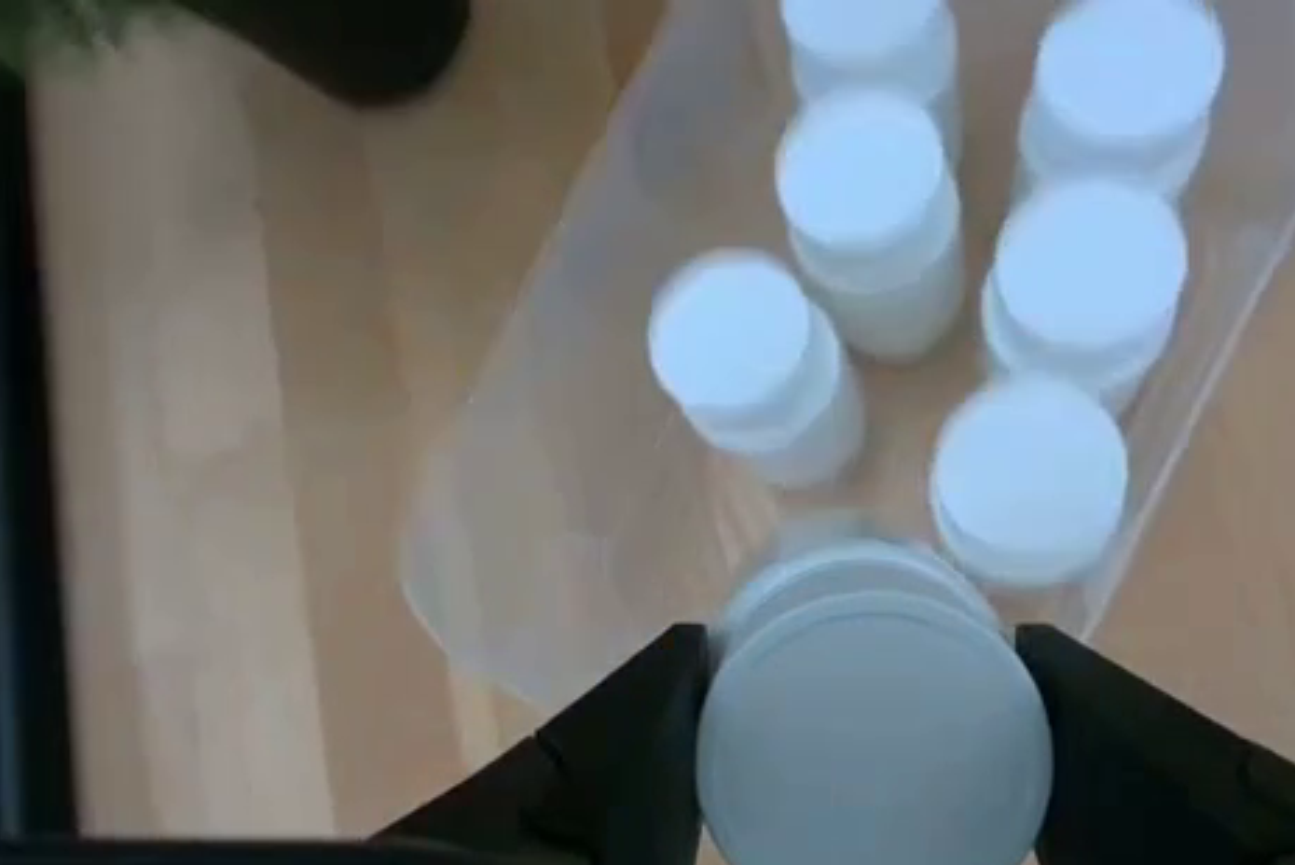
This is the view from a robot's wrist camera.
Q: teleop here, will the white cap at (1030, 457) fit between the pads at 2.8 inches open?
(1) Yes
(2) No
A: (1)
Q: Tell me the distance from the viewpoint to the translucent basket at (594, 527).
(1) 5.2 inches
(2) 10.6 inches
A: (2)
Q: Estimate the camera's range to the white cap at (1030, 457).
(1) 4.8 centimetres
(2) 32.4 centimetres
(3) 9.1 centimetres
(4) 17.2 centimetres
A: (4)
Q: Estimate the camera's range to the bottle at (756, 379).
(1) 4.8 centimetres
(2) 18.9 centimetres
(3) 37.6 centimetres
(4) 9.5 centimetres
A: (2)
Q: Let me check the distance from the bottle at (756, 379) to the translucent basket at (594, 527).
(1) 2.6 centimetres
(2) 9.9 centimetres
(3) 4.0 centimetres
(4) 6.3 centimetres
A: (2)
